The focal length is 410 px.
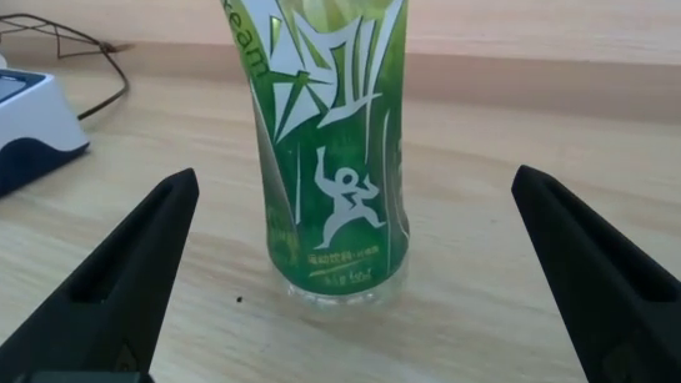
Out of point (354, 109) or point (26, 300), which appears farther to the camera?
point (26, 300)

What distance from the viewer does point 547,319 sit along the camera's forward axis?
17.7 cm

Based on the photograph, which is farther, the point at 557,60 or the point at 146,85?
the point at 146,85

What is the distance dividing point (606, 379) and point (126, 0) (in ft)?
2.44

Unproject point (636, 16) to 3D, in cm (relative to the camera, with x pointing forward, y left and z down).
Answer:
(37.4, -26.7, -15.8)

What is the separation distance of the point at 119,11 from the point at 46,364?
730mm

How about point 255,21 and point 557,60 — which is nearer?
point 255,21

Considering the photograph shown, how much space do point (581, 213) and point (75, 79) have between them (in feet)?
1.96

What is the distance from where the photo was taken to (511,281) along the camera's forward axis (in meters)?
0.20

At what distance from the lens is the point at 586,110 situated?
1.055 feet

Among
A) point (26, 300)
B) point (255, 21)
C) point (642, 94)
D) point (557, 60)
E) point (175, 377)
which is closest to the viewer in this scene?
point (255, 21)

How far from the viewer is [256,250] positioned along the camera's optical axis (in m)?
0.23

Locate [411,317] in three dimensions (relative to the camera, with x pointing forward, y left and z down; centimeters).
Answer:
(18.3, -3.2, 5.7)

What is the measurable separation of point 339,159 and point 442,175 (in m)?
0.14

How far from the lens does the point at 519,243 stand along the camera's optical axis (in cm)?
21.4

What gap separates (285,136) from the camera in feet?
0.46

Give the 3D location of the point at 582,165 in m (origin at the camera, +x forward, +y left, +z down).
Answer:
(0.265, -0.156, -0.017)

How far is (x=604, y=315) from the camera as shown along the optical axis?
8.1 centimetres

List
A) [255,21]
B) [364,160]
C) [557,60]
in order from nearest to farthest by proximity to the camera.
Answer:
[255,21] → [364,160] → [557,60]

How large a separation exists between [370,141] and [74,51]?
0.69m

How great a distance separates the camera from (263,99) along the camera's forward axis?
135 mm

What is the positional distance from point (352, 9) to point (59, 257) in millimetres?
228

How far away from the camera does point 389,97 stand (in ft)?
0.46
